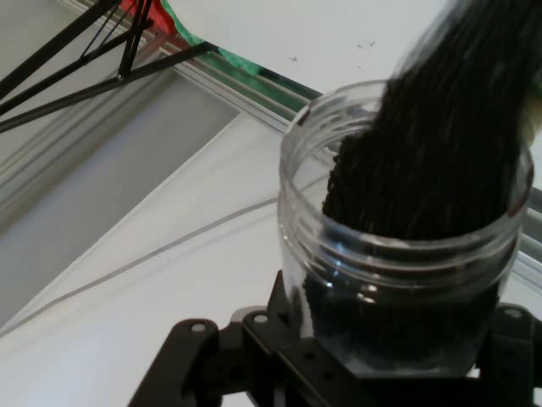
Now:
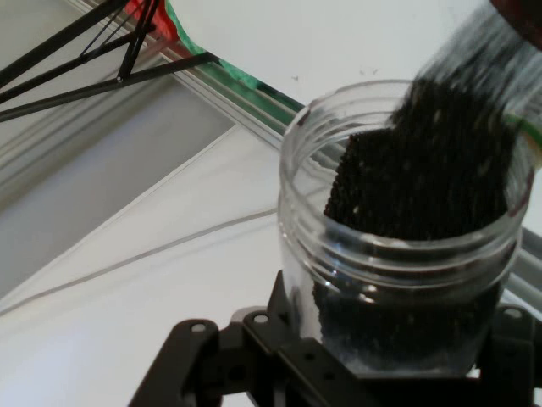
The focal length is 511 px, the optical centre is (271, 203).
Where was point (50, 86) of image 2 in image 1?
[54, 91]
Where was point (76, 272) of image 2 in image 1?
[95, 272]
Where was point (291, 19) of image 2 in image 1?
out of view
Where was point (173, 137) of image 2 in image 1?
[179, 131]
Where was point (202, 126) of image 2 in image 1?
[207, 117]
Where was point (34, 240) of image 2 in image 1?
[52, 244]
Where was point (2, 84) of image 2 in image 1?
[7, 91]
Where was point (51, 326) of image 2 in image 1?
[75, 327]
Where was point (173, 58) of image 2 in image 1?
[172, 51]
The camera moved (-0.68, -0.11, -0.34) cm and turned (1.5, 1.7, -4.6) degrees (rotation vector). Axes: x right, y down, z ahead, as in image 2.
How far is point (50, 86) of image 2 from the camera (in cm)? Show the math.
Same point in image 1: (54, 91)
Lens distortion: small
Corrected for the turn = (54, 91) rotated by (-1.5, -1.7, 4.6) degrees = (46, 86)
Shift in x = 46 − 50 = -4 px, too small to triangulate
Depth ≈ 105.1 cm
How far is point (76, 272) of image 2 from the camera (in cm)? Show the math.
Same point in image 1: (95, 272)
Lens distortion: small
Corrected for the turn = (95, 272) rotated by (-1.5, -1.7, 4.6) degrees = (72, 271)
Shift in x = 72 − 76 = -4 px, too small to triangulate
Depth ≈ 85.5 cm
